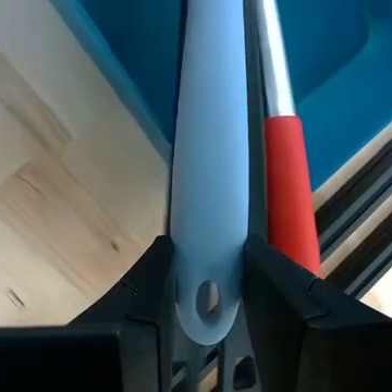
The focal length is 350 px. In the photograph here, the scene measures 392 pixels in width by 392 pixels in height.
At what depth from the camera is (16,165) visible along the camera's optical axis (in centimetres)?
17.6

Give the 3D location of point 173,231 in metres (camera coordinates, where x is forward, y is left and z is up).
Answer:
(0.098, 0.006, -0.010)

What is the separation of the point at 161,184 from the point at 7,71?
0.323ft

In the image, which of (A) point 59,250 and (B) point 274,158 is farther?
(A) point 59,250

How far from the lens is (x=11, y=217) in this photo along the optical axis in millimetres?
181

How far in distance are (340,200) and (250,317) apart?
0.189 m

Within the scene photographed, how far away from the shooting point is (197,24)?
4.10 inches

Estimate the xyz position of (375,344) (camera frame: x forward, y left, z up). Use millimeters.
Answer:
(47, -23, -19)

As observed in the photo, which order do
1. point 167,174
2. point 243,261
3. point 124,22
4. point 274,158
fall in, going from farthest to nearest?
point 167,174 → point 124,22 → point 274,158 → point 243,261

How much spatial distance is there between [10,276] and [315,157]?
0.172m

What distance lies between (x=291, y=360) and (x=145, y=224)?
0.149 m

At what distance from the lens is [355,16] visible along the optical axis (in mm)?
234

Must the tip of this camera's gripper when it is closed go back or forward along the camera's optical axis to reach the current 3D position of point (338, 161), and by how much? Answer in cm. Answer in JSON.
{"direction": "forward", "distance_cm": 6.4}

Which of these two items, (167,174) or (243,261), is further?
(167,174)

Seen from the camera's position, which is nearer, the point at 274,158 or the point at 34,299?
the point at 274,158

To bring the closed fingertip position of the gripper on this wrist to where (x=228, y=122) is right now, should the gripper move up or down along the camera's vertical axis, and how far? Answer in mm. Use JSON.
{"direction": "up", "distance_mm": 38}

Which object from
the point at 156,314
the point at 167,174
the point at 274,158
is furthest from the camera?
the point at 167,174

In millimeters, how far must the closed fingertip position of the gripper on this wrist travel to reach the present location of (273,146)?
64

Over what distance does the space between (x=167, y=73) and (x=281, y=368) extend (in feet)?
0.530

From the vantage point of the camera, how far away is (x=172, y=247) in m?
0.096

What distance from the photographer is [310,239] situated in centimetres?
14.7

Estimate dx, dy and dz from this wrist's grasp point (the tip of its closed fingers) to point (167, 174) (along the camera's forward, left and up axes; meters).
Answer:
(0.100, 0.022, 0.031)

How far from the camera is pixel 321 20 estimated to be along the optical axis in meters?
0.226

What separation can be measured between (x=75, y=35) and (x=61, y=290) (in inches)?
5.42

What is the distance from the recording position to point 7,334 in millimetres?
34

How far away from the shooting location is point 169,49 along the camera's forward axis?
19.2 cm

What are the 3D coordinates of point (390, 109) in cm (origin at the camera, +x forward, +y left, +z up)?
(18.5, -9.9, 4.4)
